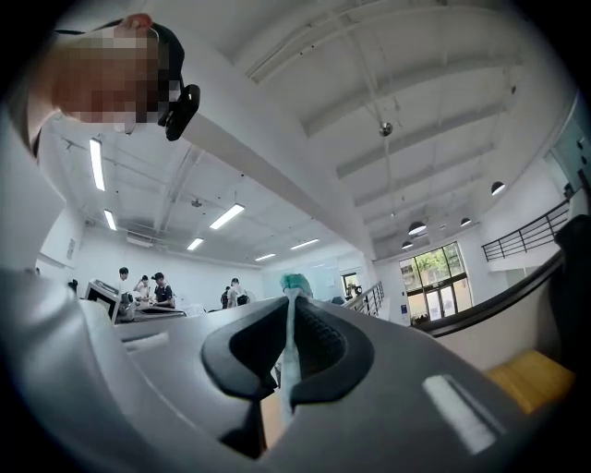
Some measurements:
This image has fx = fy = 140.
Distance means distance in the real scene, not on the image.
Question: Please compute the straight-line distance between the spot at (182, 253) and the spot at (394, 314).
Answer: ~31.2 ft

